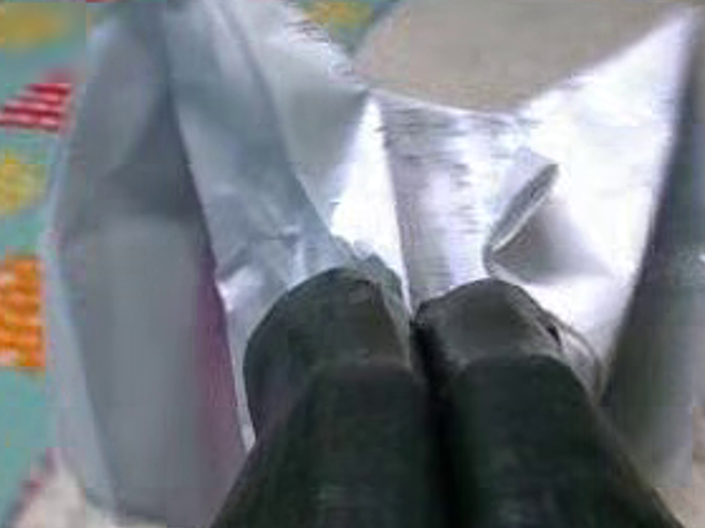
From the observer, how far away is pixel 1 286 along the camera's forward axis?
0.79m

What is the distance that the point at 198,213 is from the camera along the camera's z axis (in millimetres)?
130

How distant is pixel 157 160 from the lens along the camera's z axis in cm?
12.9

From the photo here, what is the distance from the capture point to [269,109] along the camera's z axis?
0.412 ft

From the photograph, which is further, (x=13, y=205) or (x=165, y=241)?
(x=13, y=205)

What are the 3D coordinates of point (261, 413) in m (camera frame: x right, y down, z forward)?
(-0.008, 0.014, 0.095)

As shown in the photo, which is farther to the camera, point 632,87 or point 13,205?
point 13,205

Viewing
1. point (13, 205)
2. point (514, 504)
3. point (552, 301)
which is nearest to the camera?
point (514, 504)

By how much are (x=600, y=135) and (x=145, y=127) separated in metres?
0.06

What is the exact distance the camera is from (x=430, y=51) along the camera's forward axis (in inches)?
46.55

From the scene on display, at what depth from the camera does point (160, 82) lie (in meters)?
0.13

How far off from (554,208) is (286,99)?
35mm

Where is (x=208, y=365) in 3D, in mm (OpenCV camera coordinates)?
(-18, 13, 129)

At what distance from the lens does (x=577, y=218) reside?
0.12 metres

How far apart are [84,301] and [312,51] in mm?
41

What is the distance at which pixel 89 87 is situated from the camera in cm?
12.7
